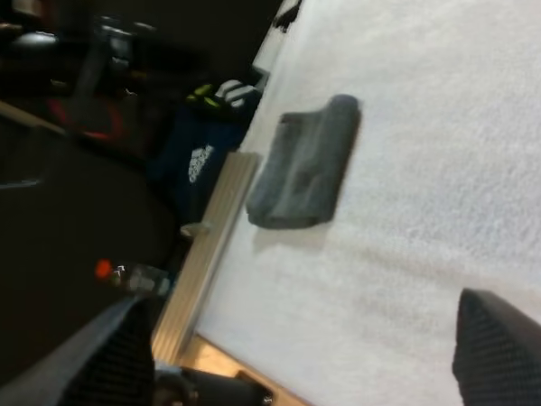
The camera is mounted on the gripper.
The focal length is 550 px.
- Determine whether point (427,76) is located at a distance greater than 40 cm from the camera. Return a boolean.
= True
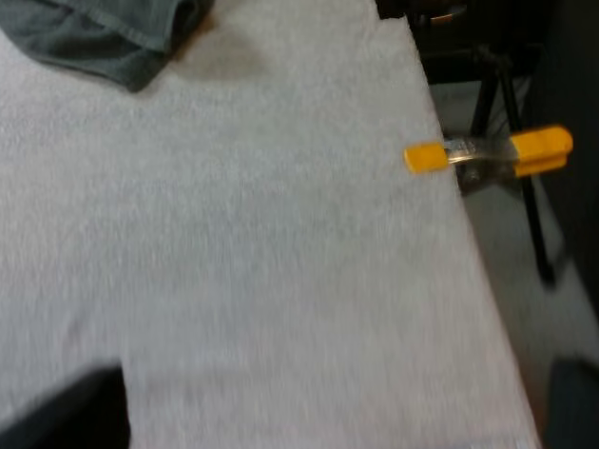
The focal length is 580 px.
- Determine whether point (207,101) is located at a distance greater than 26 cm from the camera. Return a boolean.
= True
